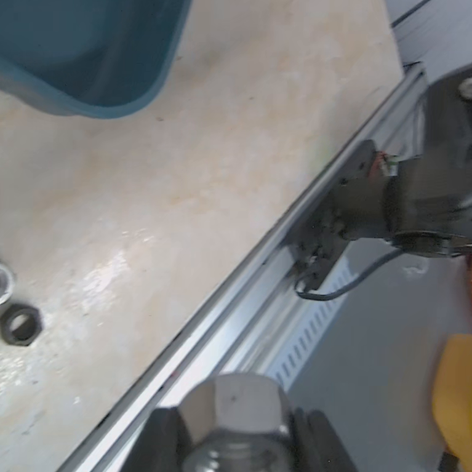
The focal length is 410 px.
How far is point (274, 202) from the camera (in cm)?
40.6
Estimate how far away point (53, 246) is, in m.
0.260
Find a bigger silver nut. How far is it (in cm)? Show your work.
Pixel: (237, 414)
Endpoints: (189, 434), (289, 427)
Size in the image = √((289 − 189)² + (434 − 427)²) = 100 px
Real size ≈ 2.0 cm
Depth = focal length × real size / size in the image = 410 × 2.0 / 100 = 8.2 cm
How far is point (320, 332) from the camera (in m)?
0.448
